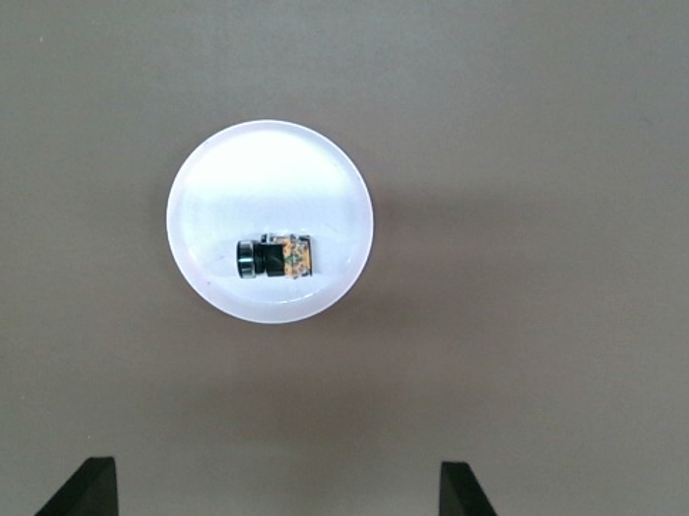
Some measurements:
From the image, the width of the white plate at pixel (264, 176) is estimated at 0.184 metres.
